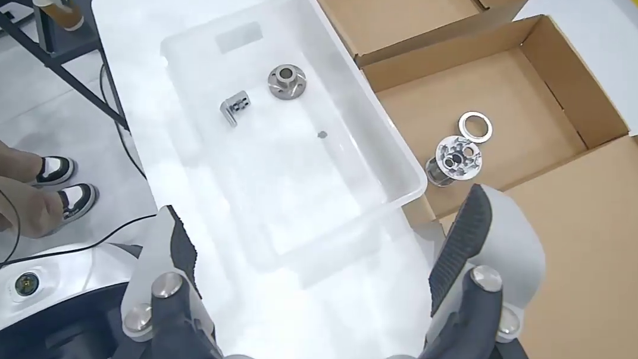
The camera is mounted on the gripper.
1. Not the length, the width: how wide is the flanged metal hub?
The breadth of the flanged metal hub is about 5.5 centimeters.
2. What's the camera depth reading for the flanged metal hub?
From the lens, the flanged metal hub is about 40.2 centimeters away.
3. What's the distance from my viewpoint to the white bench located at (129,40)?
The camera sees the white bench at a depth of 44.4 centimeters.
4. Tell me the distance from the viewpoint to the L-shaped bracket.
The camera depth at the L-shaped bracket is 39.9 centimeters.
